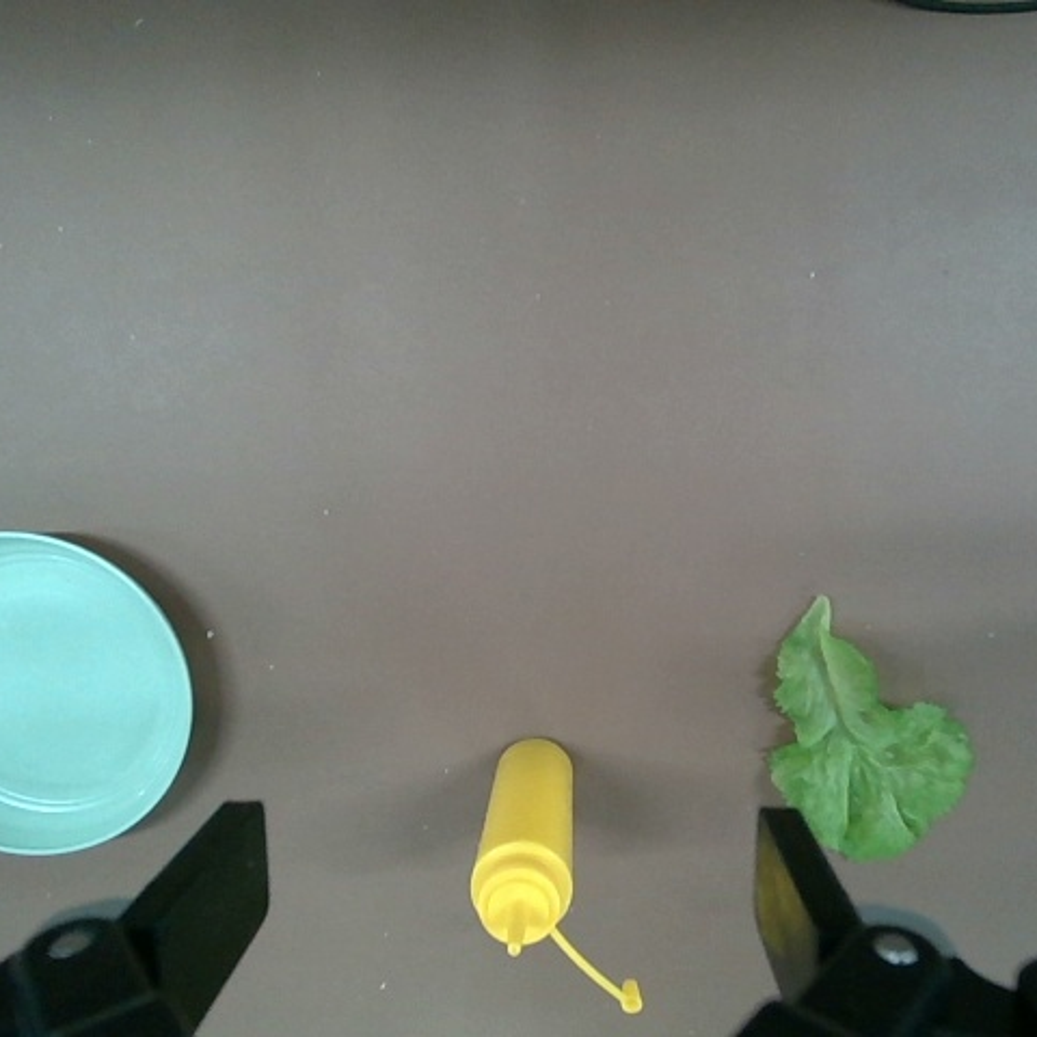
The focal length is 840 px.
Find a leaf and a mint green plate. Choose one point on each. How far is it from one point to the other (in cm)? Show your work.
Leaf: at (873, 772), depth ≈ 51.2 cm
Mint green plate: at (33, 675), depth ≈ 50.9 cm
Gap in the image plane ≈ 52.0 cm
Depth gap = 51.2 - 50.9 = 0.3 cm
Total distance = √(gap in the image plane² + depth gap²) = √(52.0² + 0.3²) = 52.0 cm
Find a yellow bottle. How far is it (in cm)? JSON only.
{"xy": [521, 873], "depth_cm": 37.6}
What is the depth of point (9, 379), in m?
0.490
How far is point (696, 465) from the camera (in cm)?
49.5
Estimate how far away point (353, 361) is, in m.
0.487
